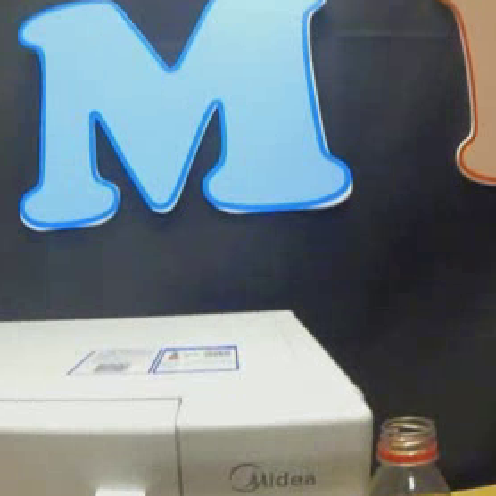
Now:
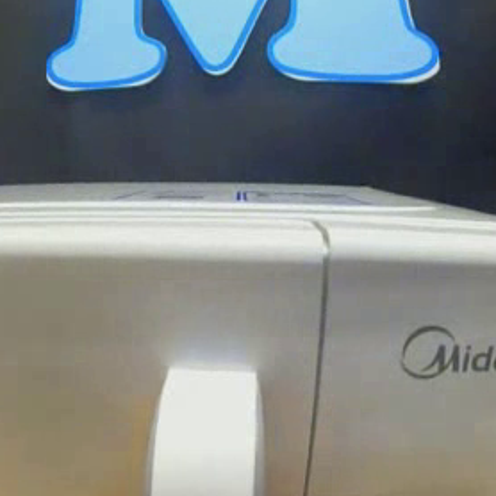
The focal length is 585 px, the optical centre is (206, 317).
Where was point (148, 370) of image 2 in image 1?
[88, 492]
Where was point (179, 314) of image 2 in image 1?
[100, 463]
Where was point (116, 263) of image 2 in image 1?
[64, 437]
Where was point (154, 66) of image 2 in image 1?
[109, 207]
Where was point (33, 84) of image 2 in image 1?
[9, 223]
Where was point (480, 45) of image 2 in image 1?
[394, 151]
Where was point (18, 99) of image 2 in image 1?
out of view
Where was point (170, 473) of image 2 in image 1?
out of view
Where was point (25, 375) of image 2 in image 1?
out of view
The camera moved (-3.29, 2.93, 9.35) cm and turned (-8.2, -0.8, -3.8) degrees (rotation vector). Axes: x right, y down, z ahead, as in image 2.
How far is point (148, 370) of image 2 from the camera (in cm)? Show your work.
Same point in image 1: (88, 492)
Lens distortion: too large to triangulate
Depth ≈ 12.2 cm
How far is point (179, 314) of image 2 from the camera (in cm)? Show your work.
Same point in image 1: (100, 463)
Lens distortion: too large to triangulate
Depth ≈ 11.8 cm
